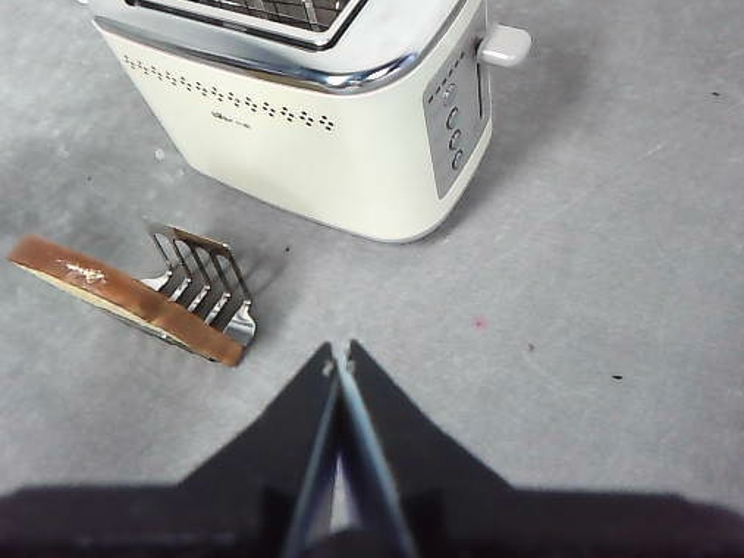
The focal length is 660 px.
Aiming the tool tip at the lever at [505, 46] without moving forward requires 9.8 cm right and 3.2 cm up.
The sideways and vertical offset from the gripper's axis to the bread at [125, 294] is 11.8 cm left and 9.2 cm down.
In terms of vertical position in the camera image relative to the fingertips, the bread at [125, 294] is further up.
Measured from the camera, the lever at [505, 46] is 39.4 cm away.
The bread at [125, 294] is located 26.8 cm from the end effector's fingertips.
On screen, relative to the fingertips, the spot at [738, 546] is lower.
